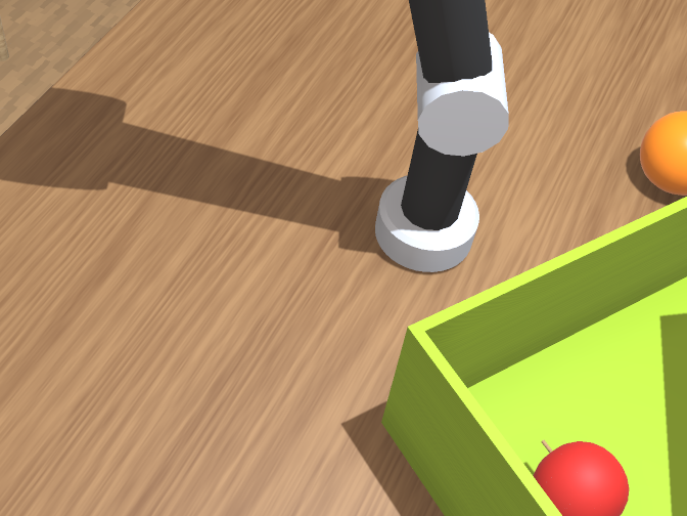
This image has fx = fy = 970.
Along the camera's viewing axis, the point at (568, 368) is 0.715 meters out.
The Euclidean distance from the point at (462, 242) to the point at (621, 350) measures 0.142 meters.
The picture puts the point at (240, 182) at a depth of 0.796 meters.
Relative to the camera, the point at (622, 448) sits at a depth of 0.678 meters.
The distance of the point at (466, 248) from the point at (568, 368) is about 0.118 meters.
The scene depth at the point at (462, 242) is 0.739 meters.
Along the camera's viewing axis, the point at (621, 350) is 0.729 meters out.
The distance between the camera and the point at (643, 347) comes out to 0.732 meters.
